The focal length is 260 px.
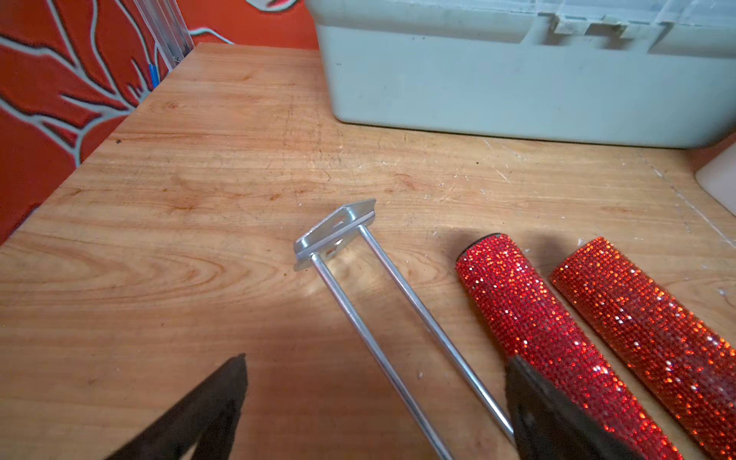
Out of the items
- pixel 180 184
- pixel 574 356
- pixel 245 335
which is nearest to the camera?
pixel 574 356

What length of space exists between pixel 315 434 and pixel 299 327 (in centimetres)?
5.1

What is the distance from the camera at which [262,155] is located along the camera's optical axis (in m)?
0.24

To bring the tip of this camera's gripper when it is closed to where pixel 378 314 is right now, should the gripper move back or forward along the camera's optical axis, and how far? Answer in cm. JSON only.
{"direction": "forward", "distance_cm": 6.7}

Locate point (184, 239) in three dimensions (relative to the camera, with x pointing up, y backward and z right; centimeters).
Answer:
(-1.1, -18.8, -13.6)

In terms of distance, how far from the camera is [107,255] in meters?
0.18

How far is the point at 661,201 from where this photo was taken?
8.84 inches

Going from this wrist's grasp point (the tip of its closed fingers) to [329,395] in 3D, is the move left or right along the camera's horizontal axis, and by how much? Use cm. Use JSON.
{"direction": "left", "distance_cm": 2.2}

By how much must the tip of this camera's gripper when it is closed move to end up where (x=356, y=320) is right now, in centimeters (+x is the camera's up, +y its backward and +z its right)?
(-0.4, -5.9, -0.8)

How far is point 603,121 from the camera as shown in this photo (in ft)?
0.75

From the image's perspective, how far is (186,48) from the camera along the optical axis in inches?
15.39

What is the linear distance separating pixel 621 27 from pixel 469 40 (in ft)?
0.32

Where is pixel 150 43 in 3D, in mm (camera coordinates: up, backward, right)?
(222, -340, -292)

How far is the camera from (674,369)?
0.412 feet

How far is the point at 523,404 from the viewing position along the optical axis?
7.9cm

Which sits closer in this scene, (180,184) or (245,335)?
(245,335)

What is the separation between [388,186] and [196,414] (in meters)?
0.18

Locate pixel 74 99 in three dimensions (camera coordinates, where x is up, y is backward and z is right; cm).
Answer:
(11.7, -26.0, -30.1)

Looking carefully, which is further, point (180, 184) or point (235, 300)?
point (180, 184)

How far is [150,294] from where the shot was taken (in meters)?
0.17

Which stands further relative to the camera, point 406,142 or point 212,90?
point 212,90

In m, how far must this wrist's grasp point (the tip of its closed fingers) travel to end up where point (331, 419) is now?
0.06

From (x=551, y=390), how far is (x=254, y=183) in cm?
22.5

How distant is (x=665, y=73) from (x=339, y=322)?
0.952 ft

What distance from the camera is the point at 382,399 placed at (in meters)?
0.14

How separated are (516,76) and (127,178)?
33.8 centimetres

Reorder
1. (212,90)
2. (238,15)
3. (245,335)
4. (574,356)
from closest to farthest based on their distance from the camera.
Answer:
1. (574,356)
2. (245,335)
3. (212,90)
4. (238,15)
